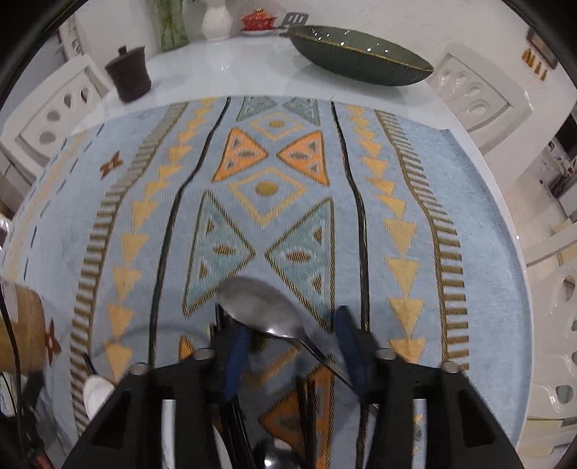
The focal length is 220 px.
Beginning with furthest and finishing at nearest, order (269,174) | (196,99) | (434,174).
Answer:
1. (196,99)
2. (434,174)
3. (269,174)

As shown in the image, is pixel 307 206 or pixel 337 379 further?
pixel 307 206

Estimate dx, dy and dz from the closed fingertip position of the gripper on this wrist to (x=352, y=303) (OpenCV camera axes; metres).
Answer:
(0.037, -0.008, 0.000)

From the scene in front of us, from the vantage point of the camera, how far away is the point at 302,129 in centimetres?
20.1

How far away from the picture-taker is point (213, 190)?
153 millimetres

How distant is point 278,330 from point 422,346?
0.312 feet

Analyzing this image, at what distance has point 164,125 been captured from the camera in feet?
0.672

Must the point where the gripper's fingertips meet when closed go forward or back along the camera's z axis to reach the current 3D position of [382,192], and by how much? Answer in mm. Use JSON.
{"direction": "forward", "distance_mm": 38}

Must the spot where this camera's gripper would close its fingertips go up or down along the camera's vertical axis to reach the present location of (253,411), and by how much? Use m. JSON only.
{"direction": "down", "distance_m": 0.052}

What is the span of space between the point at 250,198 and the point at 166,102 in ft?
0.836

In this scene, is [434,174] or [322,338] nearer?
[322,338]

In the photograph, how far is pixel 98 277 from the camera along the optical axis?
12.4 centimetres

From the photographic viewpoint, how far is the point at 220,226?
0.470 feet

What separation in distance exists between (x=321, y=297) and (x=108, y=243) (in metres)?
0.168

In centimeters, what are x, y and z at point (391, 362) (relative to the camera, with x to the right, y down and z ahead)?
(3.8, 4.0, 7.1)

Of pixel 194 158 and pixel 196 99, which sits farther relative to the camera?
pixel 196 99

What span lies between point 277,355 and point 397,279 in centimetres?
9.0

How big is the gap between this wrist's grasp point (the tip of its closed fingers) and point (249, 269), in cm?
3.9

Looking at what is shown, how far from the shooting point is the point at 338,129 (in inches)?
8.07

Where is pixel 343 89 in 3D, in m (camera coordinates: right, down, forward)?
(0.079, -0.246, 0.254)

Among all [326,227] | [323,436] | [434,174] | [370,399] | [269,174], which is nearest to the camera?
[370,399]

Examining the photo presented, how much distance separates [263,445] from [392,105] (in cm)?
40.5

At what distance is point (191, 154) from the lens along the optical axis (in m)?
0.181

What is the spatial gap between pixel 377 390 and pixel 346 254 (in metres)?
0.090

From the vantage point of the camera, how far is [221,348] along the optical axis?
3.31 inches

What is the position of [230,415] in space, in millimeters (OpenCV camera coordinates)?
(-34, 90, 99)

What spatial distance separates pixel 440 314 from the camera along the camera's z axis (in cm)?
12.6
